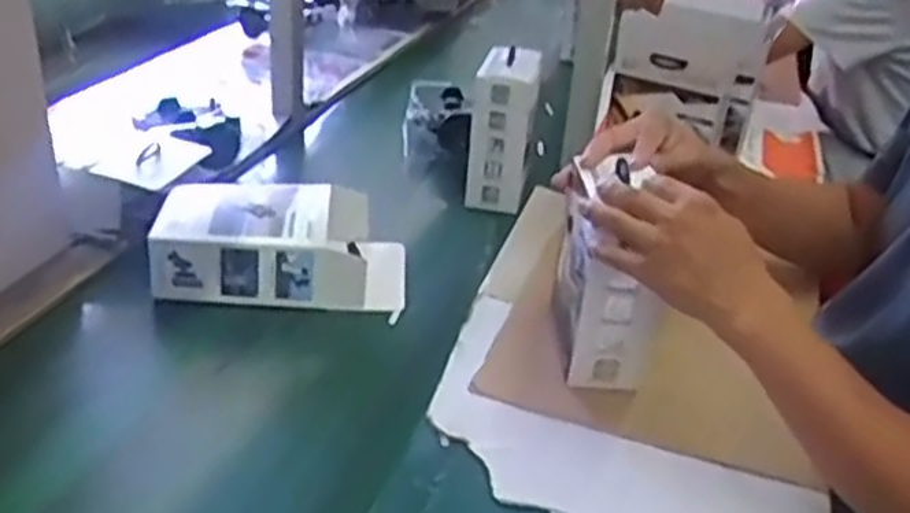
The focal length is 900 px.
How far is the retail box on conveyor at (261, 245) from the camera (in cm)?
95.8
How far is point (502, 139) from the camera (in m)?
1.110
